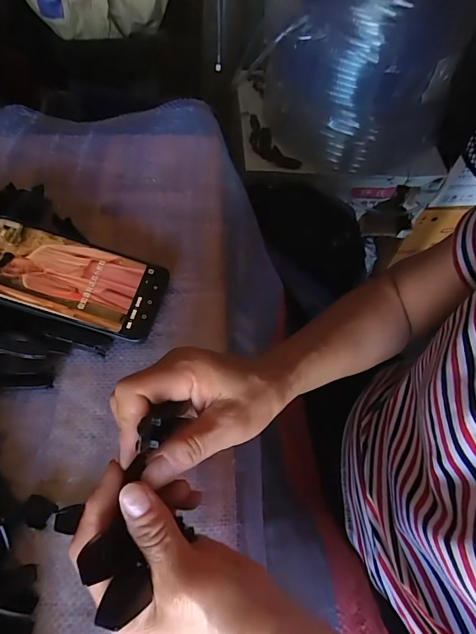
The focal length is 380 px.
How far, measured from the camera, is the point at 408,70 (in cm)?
67.2

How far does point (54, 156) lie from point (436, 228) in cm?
96.0

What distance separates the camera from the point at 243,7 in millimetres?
913

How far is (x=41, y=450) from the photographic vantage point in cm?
28.7

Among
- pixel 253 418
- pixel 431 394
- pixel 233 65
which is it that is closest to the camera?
pixel 253 418

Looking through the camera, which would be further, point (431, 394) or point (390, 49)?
point (390, 49)

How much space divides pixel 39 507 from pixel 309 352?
0.733 feet

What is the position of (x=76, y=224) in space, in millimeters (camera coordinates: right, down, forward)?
(-161, -90, 384)

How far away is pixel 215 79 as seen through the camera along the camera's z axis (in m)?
1.03

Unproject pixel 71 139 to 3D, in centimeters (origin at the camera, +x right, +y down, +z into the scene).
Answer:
(-19.7, -20.7, 46.0)

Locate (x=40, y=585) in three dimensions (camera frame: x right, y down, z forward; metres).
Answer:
(-0.133, 0.181, 0.244)

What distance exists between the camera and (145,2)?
0.93 meters

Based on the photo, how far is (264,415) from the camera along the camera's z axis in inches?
9.08

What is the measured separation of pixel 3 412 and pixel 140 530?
0.19 metres

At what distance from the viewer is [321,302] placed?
691 millimetres

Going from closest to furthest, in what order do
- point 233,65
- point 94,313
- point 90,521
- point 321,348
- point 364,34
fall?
point 90,521 → point 321,348 → point 94,313 → point 364,34 → point 233,65

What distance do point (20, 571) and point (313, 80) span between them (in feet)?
2.65

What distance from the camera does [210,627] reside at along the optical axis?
6.63 inches

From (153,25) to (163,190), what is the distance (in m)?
0.83

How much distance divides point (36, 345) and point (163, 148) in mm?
274

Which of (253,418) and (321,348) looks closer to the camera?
(253,418)

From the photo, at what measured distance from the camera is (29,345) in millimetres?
309

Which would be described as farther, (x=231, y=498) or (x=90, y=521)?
(x=231, y=498)
